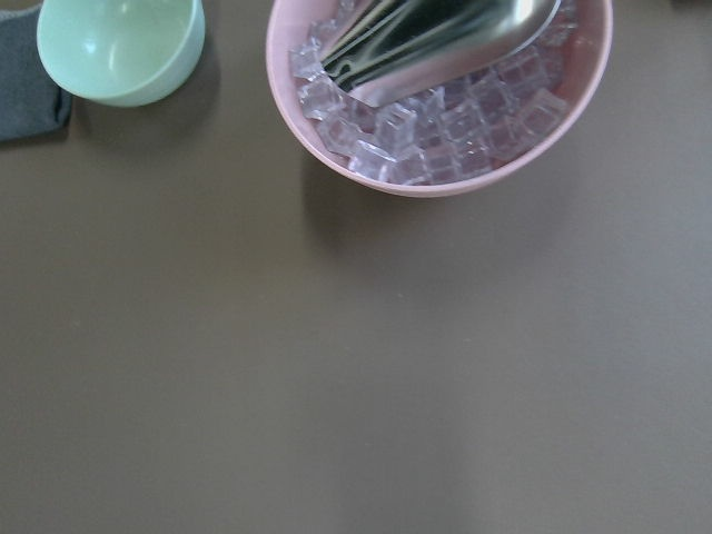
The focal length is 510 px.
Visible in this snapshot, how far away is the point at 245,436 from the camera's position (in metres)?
0.36

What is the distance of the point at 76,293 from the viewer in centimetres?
41.4

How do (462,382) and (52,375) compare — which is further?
(52,375)

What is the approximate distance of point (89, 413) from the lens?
0.39m

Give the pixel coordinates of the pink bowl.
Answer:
[444, 188]

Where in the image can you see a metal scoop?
(433,32)

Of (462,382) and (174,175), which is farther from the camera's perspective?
(174,175)

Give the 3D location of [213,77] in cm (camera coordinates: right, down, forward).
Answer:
(-12.0, -15.7, 42.9)

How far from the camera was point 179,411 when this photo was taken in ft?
1.24

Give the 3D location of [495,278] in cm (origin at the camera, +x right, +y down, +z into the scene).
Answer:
(9.4, 0.9, 34.9)

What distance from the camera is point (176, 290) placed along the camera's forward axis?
0.40 meters

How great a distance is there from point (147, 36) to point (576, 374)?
43.9 cm

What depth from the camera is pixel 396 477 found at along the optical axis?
0.34 m

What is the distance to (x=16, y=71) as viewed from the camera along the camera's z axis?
0.46 metres

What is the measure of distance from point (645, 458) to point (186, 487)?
30.7 cm

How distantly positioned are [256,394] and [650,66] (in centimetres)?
36.3

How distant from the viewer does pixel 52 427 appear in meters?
0.40

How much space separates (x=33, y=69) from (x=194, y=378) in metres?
0.32

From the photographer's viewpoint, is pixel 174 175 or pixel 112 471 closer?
pixel 112 471
